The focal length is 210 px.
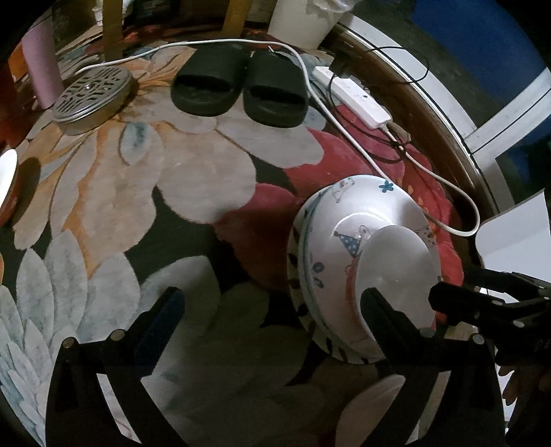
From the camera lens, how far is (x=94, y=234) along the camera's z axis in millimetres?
152

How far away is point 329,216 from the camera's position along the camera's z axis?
19.5 cm

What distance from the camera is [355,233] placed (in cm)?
20.8

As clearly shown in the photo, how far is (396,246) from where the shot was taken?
6.69 inches

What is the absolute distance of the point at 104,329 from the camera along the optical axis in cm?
12.9

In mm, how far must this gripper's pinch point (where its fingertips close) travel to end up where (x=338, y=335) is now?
67

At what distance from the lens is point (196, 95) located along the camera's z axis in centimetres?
24.0

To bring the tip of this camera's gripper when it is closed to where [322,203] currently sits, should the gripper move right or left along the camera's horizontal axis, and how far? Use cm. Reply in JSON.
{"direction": "right", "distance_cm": 4.1}

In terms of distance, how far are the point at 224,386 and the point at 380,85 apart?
27.00 inches

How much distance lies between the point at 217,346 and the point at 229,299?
45 mm

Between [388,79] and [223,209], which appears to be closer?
[223,209]

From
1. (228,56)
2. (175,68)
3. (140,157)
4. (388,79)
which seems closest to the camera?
(140,157)

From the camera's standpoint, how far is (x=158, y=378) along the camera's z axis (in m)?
0.131

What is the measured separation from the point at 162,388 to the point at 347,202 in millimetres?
256

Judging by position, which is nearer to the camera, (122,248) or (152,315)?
(152,315)

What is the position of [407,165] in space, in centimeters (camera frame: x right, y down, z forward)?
(26.7, -12.7, 35.2)

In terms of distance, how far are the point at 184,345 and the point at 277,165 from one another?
21.5cm

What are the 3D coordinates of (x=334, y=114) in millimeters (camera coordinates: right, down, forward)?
(105, -203, 326)

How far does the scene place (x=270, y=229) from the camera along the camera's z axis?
213 mm

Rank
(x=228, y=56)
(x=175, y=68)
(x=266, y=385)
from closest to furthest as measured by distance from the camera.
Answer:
(x=266, y=385), (x=228, y=56), (x=175, y=68)

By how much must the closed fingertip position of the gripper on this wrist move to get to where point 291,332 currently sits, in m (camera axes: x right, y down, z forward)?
(0.016, 0.063, 0.053)

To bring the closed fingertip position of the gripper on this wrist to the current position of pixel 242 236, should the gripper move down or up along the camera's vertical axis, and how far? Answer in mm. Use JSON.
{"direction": "up", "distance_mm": 28}

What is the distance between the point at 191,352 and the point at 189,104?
0.896 ft

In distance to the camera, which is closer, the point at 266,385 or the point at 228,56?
the point at 266,385

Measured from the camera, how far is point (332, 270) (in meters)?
0.187

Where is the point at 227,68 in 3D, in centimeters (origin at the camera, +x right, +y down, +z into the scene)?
(-6.4, -21.7, 22.0)

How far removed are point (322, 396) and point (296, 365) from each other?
2.05 inches
